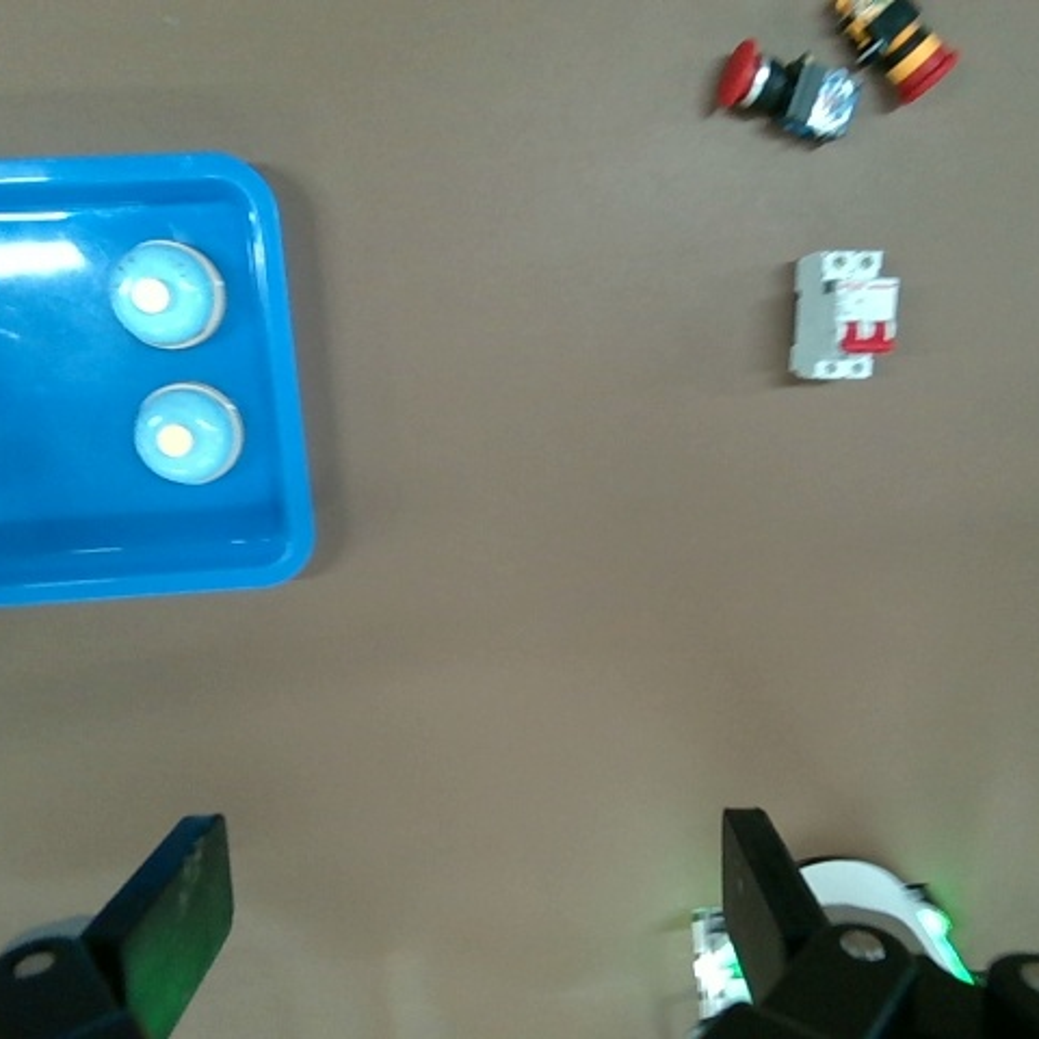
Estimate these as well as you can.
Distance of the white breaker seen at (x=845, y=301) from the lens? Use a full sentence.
As far as I can tell, the white breaker seen at (x=845, y=301) is 49.3 cm from the camera.
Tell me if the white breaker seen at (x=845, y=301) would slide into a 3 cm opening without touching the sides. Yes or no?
no
